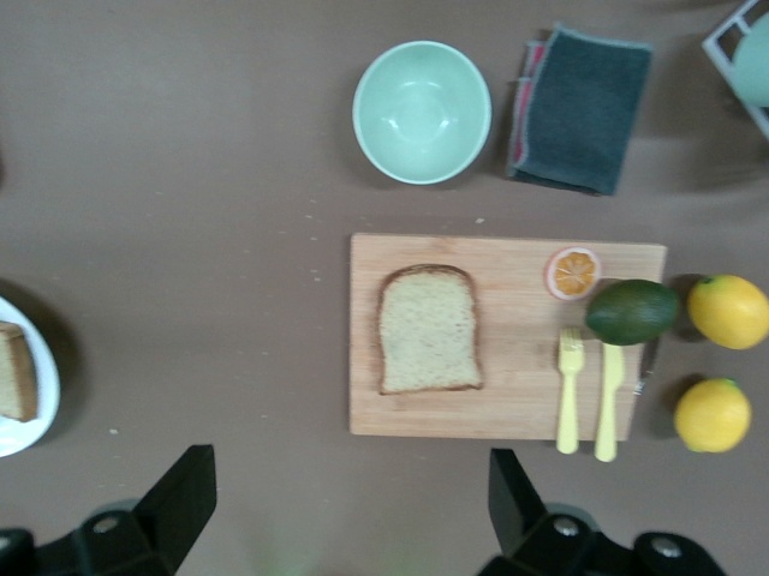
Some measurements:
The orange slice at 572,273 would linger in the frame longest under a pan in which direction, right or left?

right

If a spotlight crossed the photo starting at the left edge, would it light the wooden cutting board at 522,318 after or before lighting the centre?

after

